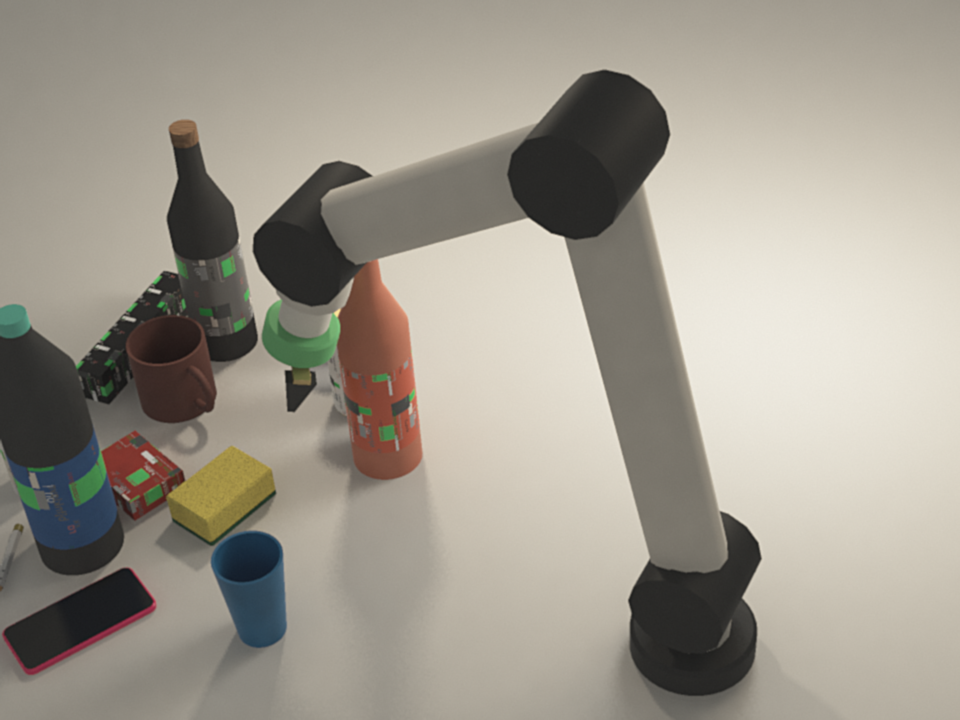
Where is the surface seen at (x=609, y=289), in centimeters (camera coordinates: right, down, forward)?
(10.1, -5.5, 128.0)

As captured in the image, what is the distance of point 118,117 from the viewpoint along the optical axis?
2338mm

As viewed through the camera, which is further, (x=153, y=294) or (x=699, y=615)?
(x=153, y=294)

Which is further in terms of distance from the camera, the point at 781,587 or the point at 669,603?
the point at 781,587

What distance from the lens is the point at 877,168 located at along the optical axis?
84.32 inches

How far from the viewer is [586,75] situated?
4.143ft

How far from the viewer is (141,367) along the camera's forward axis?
179.7 cm

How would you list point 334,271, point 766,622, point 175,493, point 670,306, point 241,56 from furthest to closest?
point 241,56 → point 175,493 → point 766,622 → point 334,271 → point 670,306

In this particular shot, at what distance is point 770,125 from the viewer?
7.321ft

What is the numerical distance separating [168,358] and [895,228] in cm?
90.6

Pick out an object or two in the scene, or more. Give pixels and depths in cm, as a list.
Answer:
- cup (256, 598): 153.5 cm
- sponge (221, 495): 169.9 cm

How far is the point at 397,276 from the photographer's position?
2.024 m

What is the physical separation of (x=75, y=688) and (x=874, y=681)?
75.6 cm

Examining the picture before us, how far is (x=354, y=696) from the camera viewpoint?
154.2 cm

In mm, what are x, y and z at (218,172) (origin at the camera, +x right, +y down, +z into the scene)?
(-354, -254, 2218)

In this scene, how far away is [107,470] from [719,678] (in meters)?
0.689

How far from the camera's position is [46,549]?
1661mm

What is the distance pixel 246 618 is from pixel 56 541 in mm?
230
